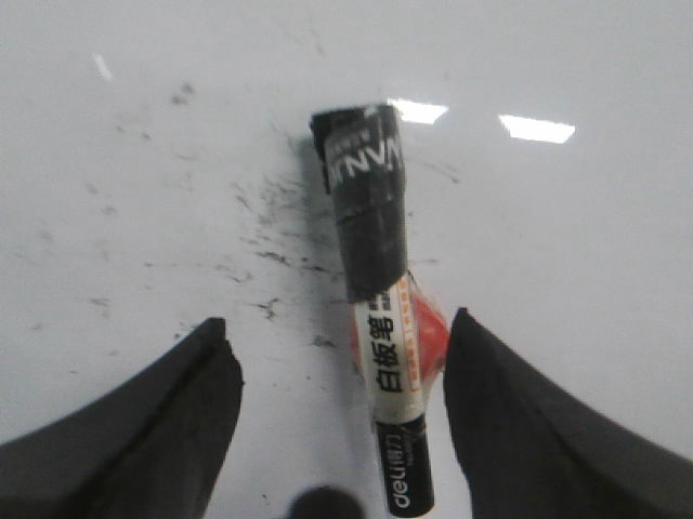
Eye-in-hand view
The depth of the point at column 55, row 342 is 16.6 centimetres.
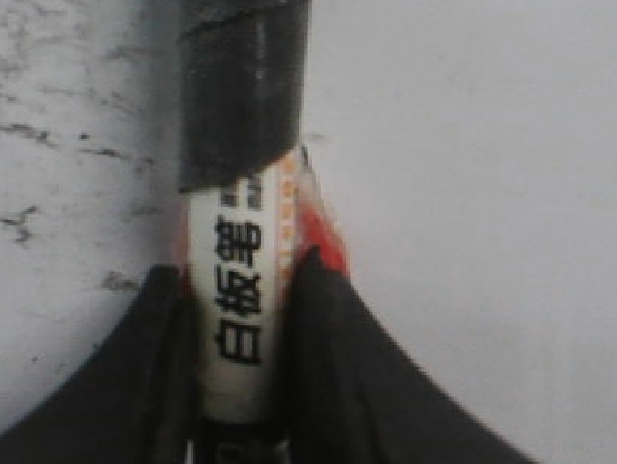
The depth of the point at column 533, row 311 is 14.3 centimetres.
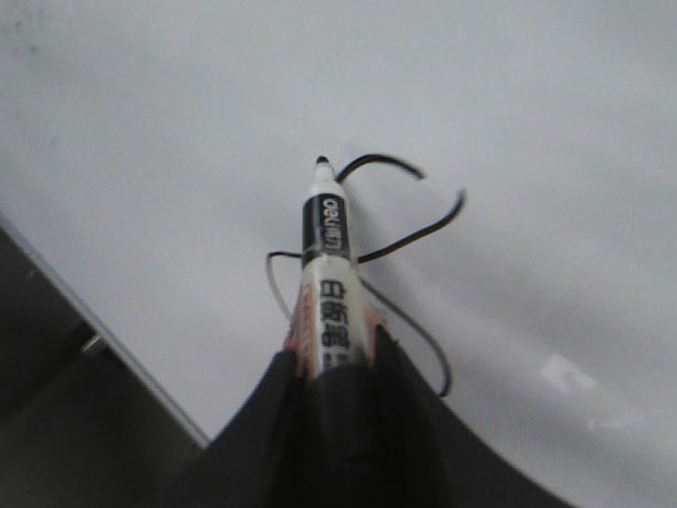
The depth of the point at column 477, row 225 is 18.1 centimetres.
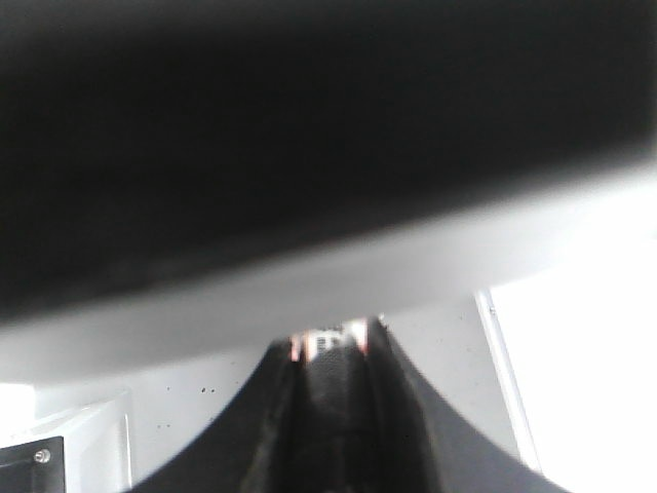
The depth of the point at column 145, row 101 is 14.3 centimetres.
